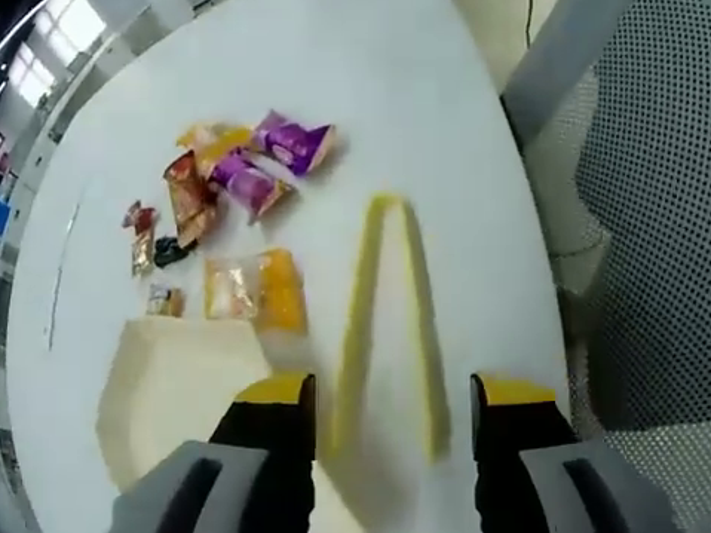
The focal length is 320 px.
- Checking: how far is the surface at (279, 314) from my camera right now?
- 17 cm
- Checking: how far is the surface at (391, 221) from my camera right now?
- 17 cm
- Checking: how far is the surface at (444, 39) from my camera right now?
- 22 cm
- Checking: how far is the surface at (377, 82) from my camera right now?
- 22 cm
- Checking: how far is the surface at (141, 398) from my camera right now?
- 18 cm
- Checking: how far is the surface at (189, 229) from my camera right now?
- 20 cm
